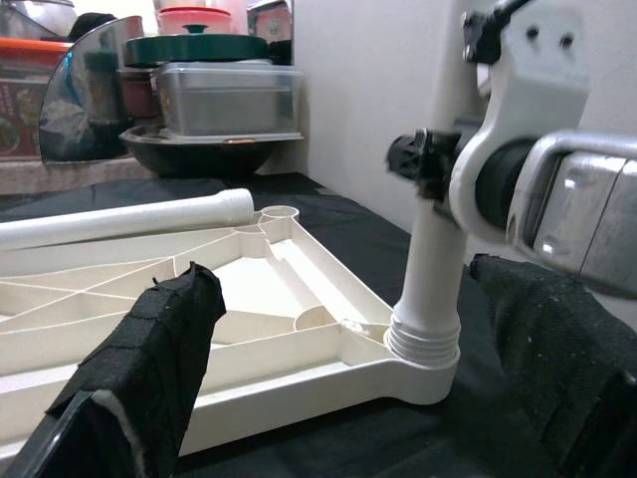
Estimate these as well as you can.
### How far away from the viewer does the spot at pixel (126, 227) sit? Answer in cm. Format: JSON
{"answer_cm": 47.1}

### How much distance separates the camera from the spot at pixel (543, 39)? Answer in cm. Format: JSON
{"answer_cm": 17.6}

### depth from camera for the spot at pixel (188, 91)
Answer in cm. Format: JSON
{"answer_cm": 76.1}

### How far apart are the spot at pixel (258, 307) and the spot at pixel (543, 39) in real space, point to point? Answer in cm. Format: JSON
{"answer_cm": 29.9}

